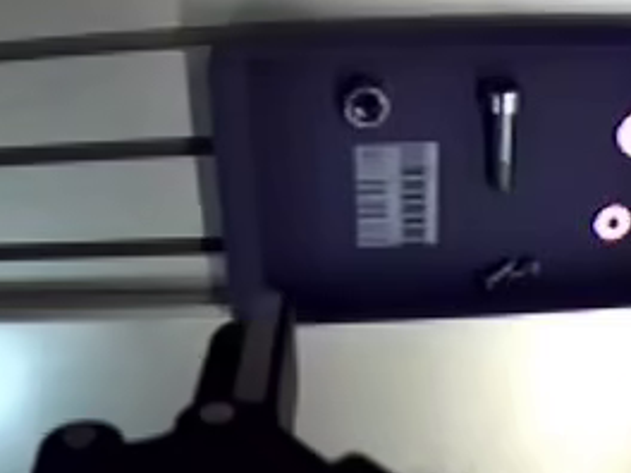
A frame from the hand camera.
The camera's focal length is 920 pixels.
Which of the two, the label or the black tray seen at (x=311, y=194), is longer in real life?
the black tray
As the camera sees it, how much left or right, up or down, and forward or back does the label seen at (x=395, y=166) need to travel to get to the black tray seen at (x=311, y=194)? (in cm)
left 3.7 centimeters, down 1.2 centimeters, forward 0.5 centimeters
